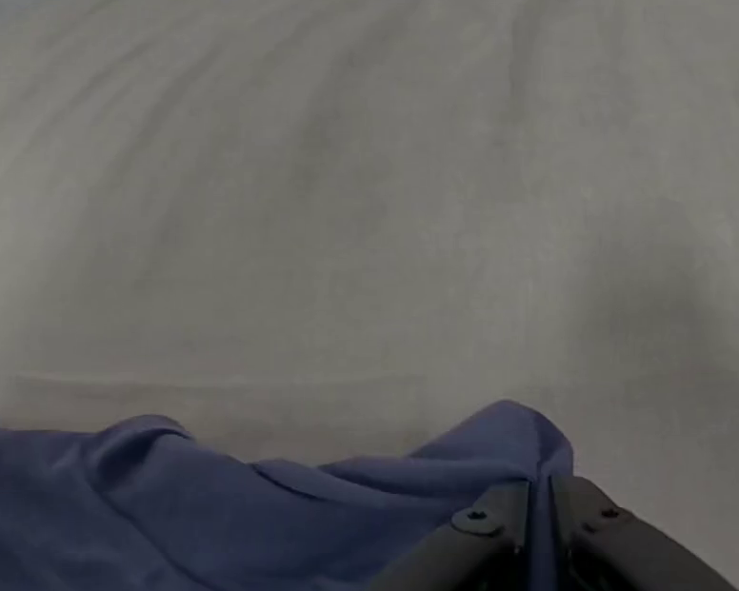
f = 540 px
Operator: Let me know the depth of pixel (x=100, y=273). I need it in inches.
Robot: Pixel (x=100, y=273) sits about 11.4 inches away.
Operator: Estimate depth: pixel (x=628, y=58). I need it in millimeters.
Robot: Maybe 255 millimeters.
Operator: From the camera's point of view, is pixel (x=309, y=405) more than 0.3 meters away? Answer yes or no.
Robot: no
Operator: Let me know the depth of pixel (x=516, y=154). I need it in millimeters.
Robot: That's 238 millimeters.
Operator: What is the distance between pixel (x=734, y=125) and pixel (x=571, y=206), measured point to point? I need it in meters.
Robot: My estimate is 0.097 meters.
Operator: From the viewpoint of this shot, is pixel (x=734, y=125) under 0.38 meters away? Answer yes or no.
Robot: yes
